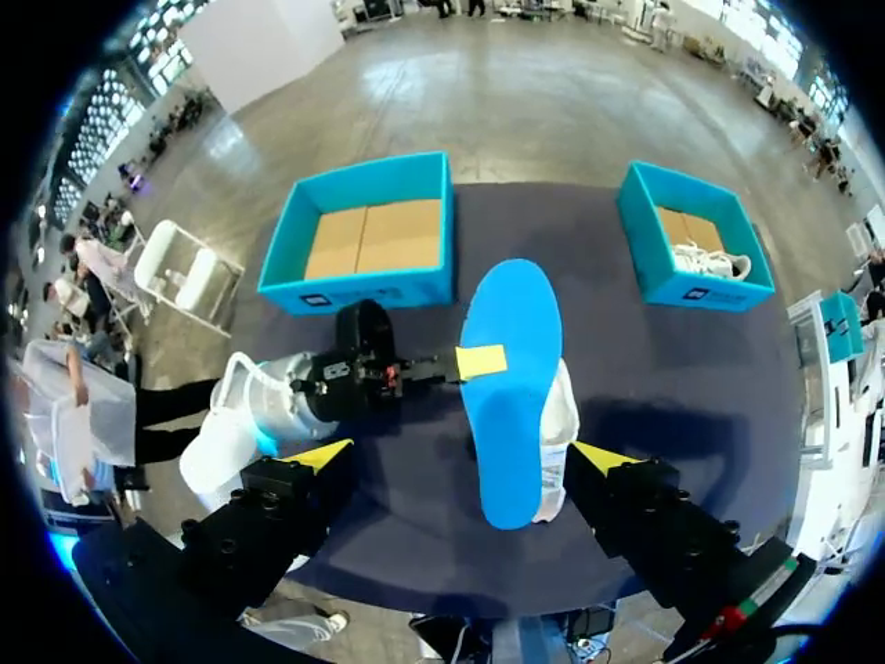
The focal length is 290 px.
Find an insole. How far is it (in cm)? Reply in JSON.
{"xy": [515, 310], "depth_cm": 25.0}
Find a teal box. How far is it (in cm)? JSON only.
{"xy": [650, 186], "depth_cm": 53.3}
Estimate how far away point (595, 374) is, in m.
0.504
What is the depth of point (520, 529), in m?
0.437
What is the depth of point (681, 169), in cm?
161.5
